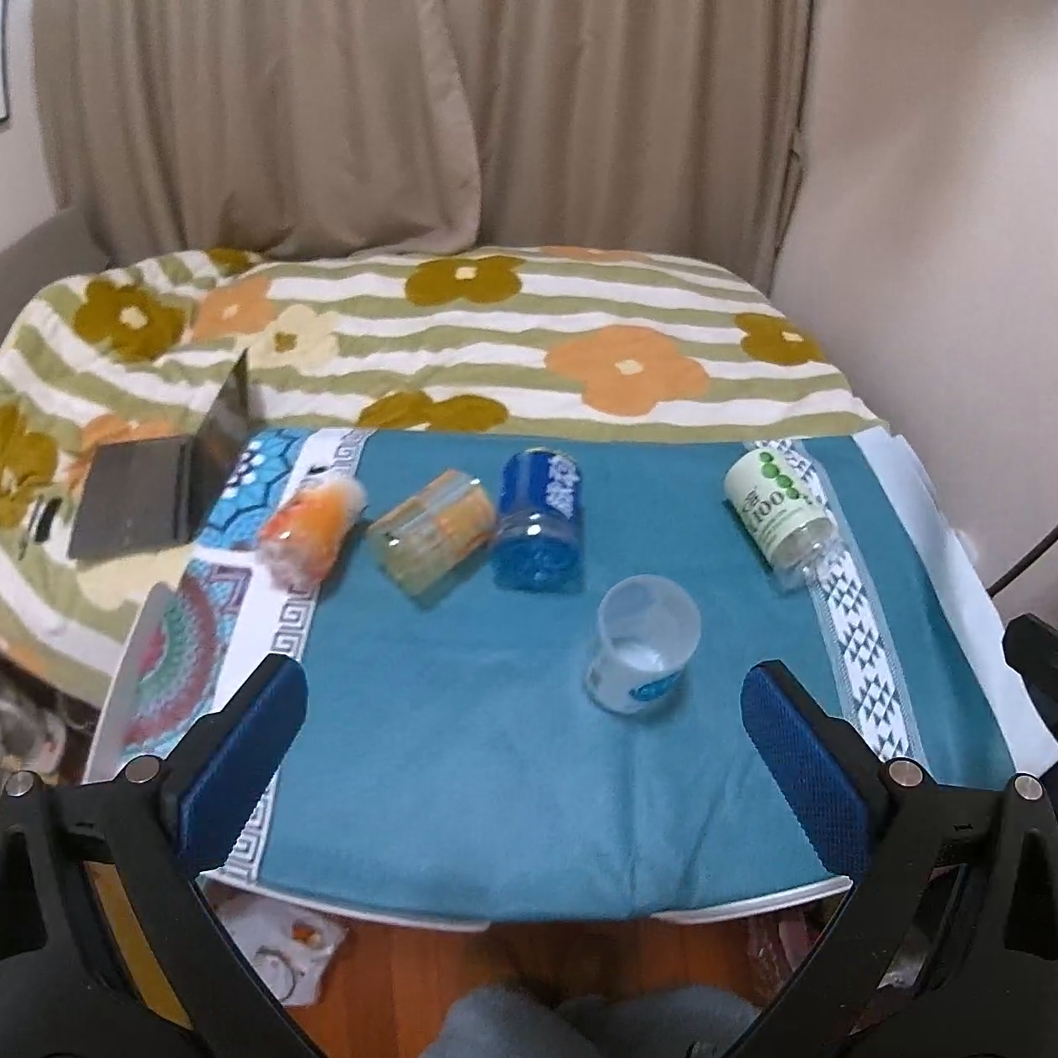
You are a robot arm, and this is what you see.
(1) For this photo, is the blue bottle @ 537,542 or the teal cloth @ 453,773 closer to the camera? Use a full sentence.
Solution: Comparing the blue bottle @ 537,542 with the teal cloth @ 453,773, the nearer to the camera is the teal cloth.
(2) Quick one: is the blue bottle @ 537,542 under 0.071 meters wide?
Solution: Yes.
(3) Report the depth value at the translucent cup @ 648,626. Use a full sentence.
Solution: The range from the camera to the translucent cup @ 648,626 is 31.2 centimeters.
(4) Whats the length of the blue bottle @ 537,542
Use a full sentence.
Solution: The longest side of the blue bottle @ 537,542 is approximately 10.5 centimeters.
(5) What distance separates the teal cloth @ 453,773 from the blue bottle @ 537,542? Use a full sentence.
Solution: From the teal cloth @ 453,773 to the blue bottle @ 537,542 it is 16.0 centimeters.
